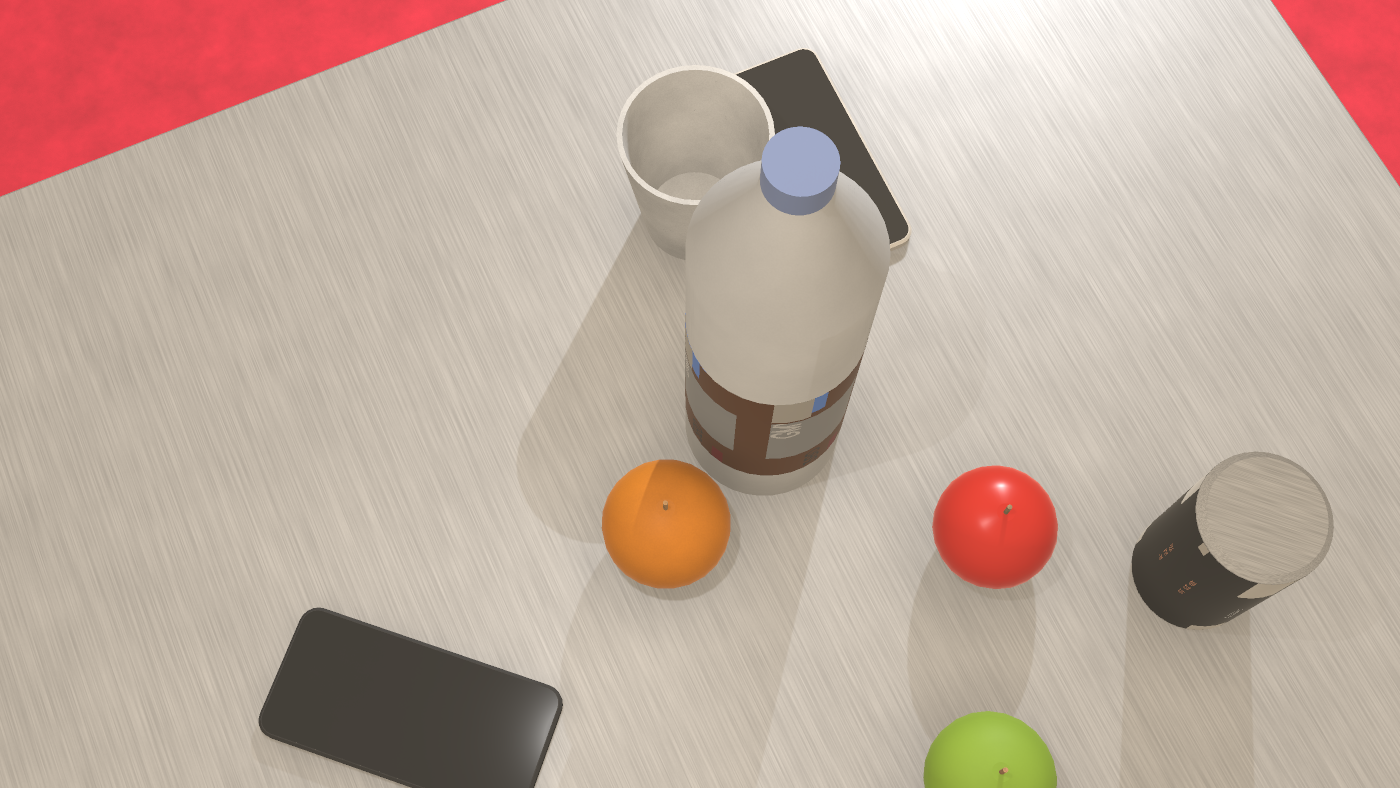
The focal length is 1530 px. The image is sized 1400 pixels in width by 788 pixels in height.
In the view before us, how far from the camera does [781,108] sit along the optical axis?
936 mm

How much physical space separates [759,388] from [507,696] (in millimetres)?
239

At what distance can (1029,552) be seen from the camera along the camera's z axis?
798 mm

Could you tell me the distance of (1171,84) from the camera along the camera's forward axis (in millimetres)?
954

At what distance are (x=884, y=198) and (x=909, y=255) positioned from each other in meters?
0.037

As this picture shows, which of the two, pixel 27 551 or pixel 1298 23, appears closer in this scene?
pixel 27 551

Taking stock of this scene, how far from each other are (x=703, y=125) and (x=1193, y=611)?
38.0 cm

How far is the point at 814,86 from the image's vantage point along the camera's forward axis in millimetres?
942

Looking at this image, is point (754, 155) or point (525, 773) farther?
point (754, 155)

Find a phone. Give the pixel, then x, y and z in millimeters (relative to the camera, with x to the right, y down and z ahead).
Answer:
(407, 708), at (-155, 167, 813)

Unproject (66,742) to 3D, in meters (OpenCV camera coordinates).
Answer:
(-0.336, 0.185, 0.813)

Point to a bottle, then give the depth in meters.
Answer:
[778,312], 0.632 meters

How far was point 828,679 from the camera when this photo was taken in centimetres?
82.8

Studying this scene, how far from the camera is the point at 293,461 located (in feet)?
2.843

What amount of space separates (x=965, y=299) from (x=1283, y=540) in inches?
9.68

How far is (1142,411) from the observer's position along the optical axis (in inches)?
34.70

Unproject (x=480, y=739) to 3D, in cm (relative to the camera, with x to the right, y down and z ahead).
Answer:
(-11.6, 18.2, 80.8)

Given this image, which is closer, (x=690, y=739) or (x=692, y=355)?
(x=692, y=355)

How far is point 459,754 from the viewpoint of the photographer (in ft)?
2.642
